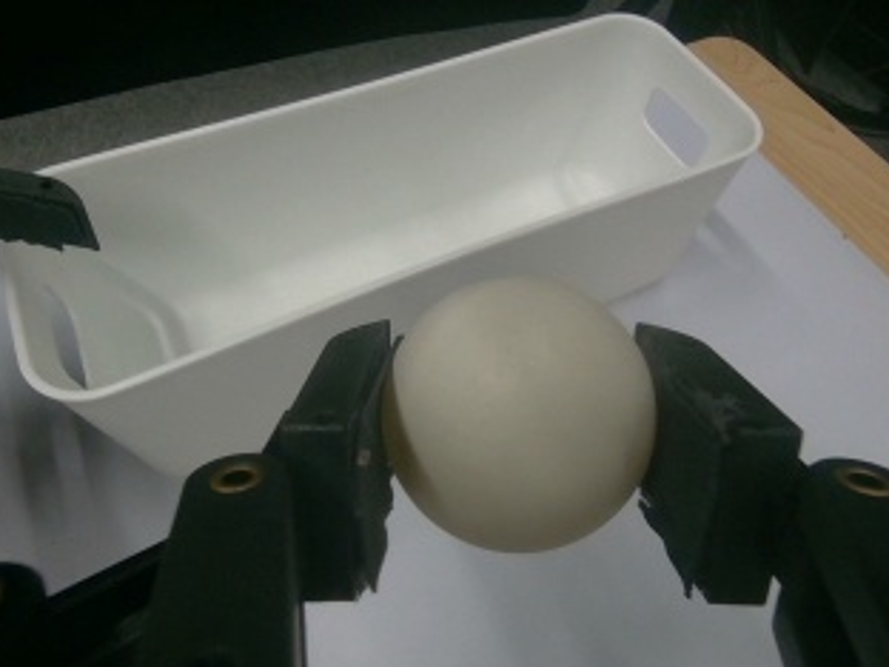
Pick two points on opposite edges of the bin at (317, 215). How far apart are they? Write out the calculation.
Actual size ~ 26.8 cm
Edge pixels: (16, 348), (758, 145)
Size in pixels = sqrt((758 - 16)**2 + (348 - 145)**2) = 769 px
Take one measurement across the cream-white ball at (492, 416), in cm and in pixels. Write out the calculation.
Actual size ~ 3.6 cm
Edge pixels: (397, 416), (653, 416)
Size in pixels = 653 - 397 = 256 px
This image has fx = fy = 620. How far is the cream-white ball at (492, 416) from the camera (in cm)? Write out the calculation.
Depth = focal length * actual size / size in pixels = 620 * 3.6 / 256 = 8.7 cm
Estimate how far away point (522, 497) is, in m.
0.081
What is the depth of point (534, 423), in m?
0.080
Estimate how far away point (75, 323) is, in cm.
23.1
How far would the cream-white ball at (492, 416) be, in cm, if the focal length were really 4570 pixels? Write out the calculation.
Depth = focal length * actual size / size in pixels = 4570 * 3.6 / 256 = 64.3 cm
